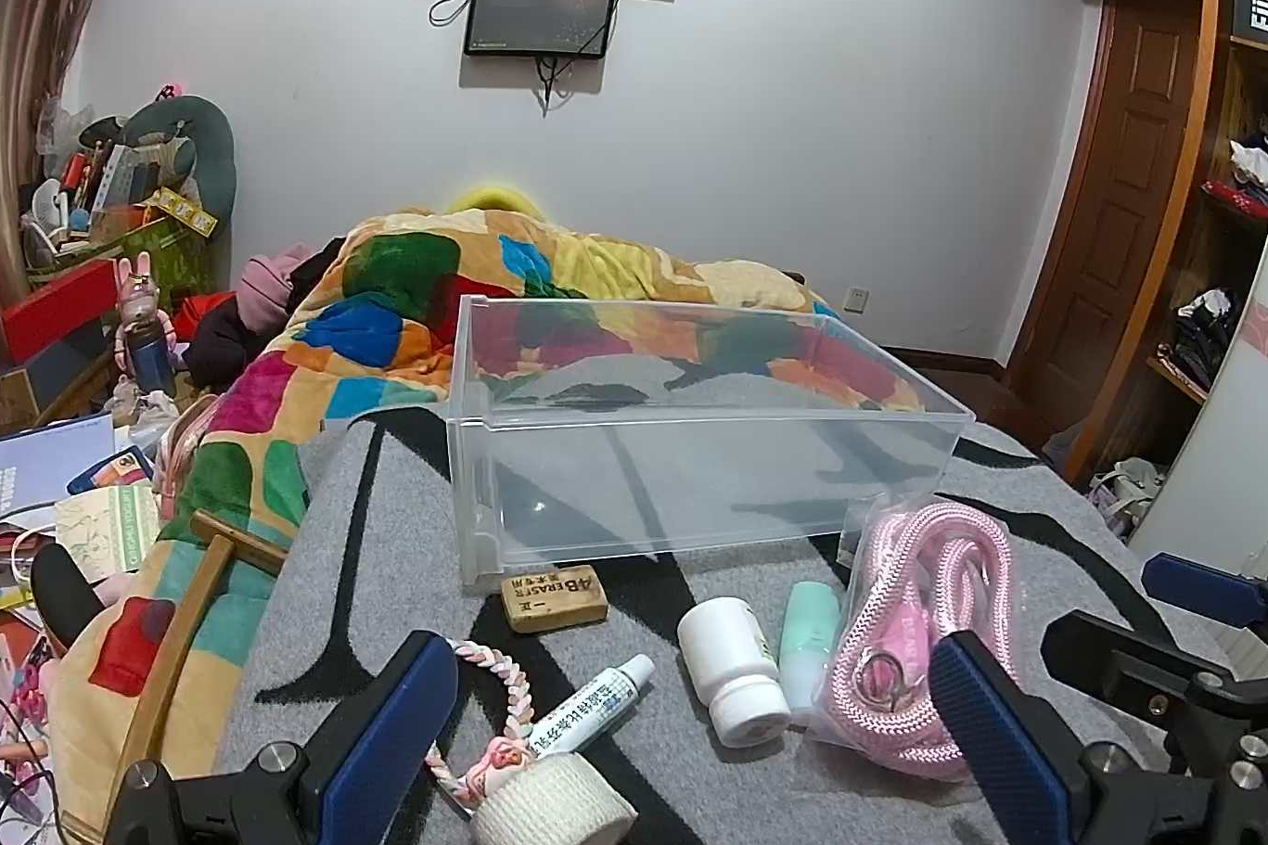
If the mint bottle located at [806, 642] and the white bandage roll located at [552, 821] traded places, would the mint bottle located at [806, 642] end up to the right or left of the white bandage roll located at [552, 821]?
left
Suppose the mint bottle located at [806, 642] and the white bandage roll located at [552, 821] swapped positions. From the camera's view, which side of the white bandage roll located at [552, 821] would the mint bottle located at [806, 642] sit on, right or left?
left
